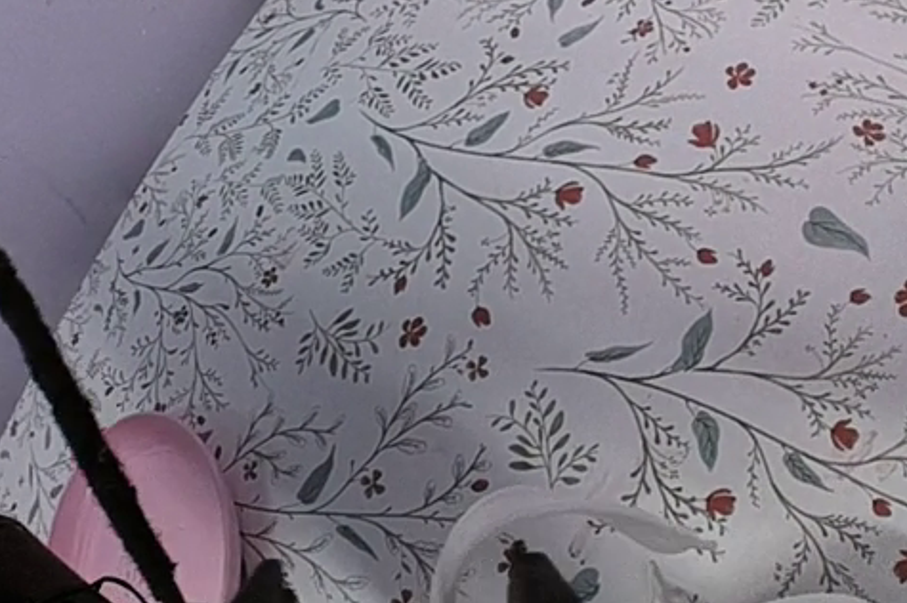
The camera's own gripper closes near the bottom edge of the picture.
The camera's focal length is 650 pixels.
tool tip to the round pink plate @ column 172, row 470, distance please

Approximately 320mm.

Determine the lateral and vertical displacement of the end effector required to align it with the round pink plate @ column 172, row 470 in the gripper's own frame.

Left by 137mm; down by 192mm.

